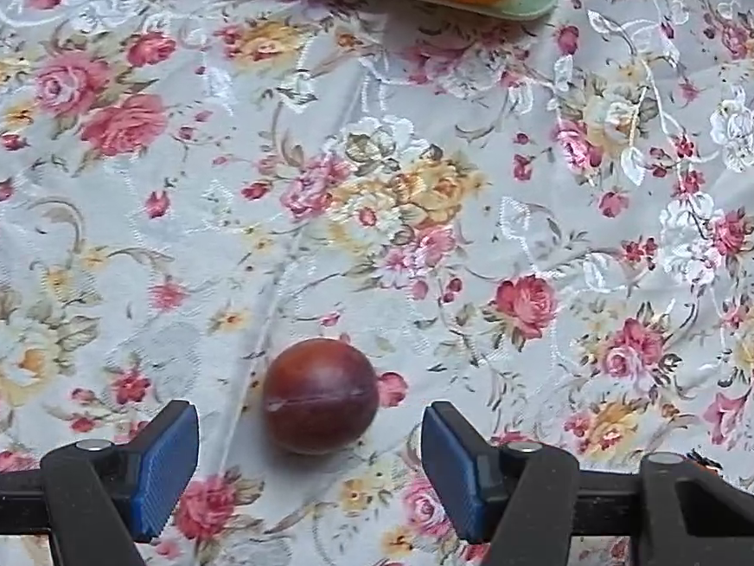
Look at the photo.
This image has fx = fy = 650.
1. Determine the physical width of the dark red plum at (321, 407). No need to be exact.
The dark red plum at (321, 407): about 4 centimeters.
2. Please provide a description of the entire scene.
A round, dark red fruit resembling a plum rests on a pale tablecloth decorated with pink, red, yellow and white flowers. Two black gripper fingers with blue inner pads extend into the lower part of the view, one on either side of the fruit. At the top edge, part of a light green object with something orange-yellow on it is visible.
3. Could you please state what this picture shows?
The picture shows a dark red, plum-like fruit on a floral tablecloth, with the two open fingers of a gripper near it.
